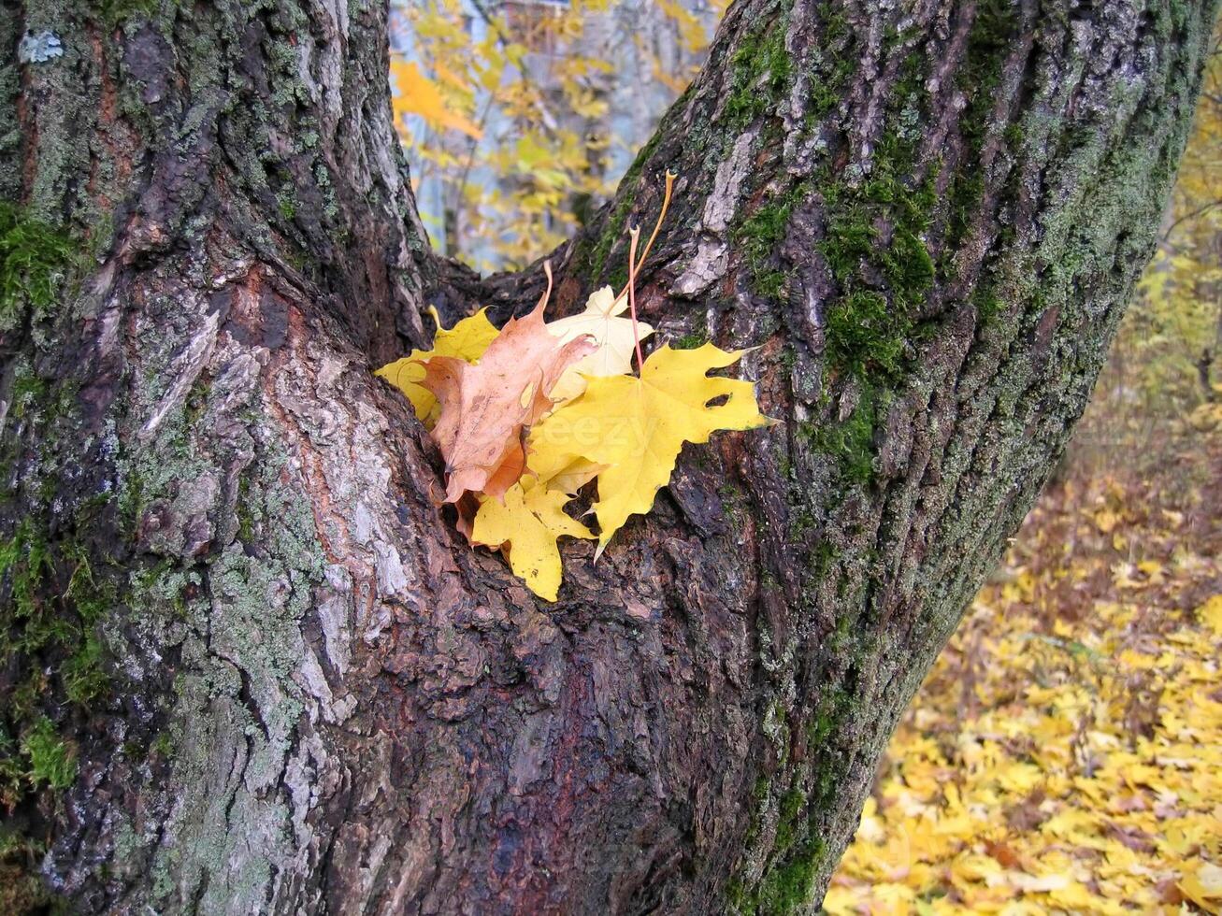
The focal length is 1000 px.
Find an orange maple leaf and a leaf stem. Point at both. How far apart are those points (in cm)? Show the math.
Orange maple leaf: pixel (496, 402), depth ≈ 54.1 cm
Leaf stem: pixel (633, 292), depth ≈ 56.2 cm
Offset across the image ≈ 9.8 cm
Depth offset = 56.2 - 54.1 = 2.1 cm
Distance = sqrt(offset across the image^2 + depth offset^2) = sqrt(9.8^2 + 2.1^2) = 10.0 cm
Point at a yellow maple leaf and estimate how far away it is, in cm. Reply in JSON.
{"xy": [644, 426], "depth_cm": 51.4}
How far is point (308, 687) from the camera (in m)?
0.455
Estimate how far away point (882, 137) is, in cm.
57.0
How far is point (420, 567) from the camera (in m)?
0.490
